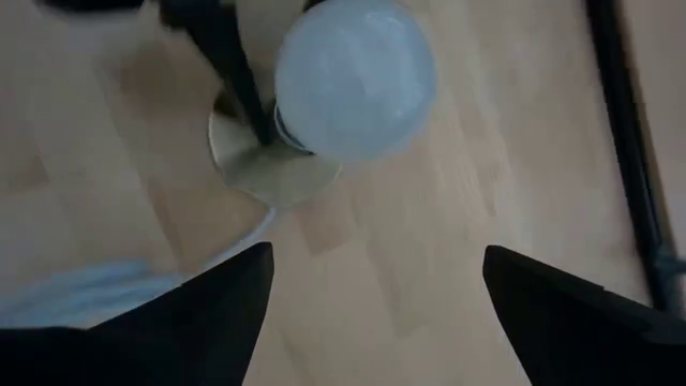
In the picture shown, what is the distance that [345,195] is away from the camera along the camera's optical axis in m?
0.271

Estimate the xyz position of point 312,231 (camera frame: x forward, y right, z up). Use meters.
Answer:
(0.261, -0.025, -0.027)

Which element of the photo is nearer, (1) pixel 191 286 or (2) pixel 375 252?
(1) pixel 191 286

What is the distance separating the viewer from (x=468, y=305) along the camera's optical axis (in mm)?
319

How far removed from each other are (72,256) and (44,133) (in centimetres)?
7.4

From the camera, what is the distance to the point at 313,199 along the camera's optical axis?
0.261 meters

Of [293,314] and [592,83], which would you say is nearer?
[293,314]

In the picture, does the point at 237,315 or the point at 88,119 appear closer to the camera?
the point at 237,315

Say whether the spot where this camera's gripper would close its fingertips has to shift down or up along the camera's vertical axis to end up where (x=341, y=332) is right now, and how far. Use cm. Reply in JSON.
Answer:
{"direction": "down", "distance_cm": 8.9}

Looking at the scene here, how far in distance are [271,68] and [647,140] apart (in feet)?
1.455

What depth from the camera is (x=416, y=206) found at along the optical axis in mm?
296

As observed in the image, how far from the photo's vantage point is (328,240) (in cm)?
26.6

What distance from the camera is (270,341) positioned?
0.250 m

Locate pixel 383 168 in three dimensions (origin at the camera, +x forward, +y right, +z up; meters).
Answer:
(0.283, 0.030, 0.021)

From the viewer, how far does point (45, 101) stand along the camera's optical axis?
200 millimetres

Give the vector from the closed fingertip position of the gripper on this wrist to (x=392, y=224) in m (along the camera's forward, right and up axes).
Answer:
(0.178, 0.028, -0.006)

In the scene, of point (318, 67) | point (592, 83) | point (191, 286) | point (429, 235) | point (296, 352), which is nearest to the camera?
point (191, 286)

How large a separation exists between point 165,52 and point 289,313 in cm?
19.7

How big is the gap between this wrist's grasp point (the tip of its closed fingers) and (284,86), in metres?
0.067

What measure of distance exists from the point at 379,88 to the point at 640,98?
449 mm

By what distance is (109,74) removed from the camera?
21.1 cm

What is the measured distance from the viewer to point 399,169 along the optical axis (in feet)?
0.948

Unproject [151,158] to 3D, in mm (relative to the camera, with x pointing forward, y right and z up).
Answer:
(221, -124, 23)

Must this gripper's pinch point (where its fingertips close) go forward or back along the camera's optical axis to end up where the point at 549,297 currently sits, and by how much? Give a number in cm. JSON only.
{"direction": "back", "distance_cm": 3.2}

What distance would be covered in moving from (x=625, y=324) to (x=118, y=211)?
0.803 ft

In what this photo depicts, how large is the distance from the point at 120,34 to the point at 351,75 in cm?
18.1

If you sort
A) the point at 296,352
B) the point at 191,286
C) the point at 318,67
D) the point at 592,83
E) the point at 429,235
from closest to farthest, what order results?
the point at 191,286, the point at 318,67, the point at 296,352, the point at 429,235, the point at 592,83
